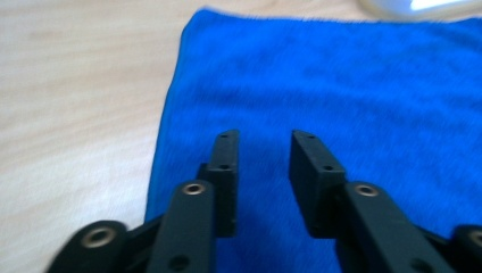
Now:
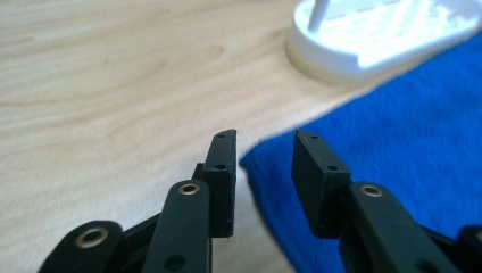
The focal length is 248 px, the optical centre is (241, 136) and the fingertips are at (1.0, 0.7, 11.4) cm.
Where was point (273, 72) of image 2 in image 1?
[348, 11]
